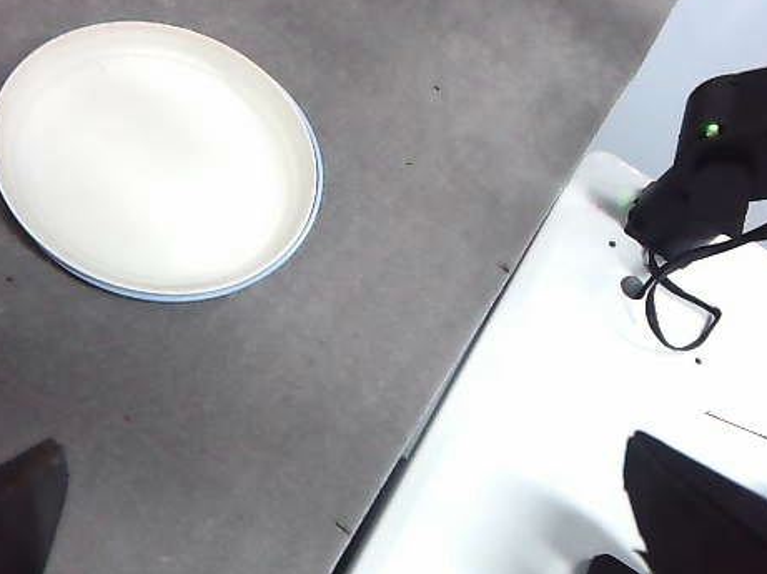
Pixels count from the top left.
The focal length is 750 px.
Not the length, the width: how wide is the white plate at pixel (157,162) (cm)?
~21.5 cm
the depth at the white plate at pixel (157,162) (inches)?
~20.2 in
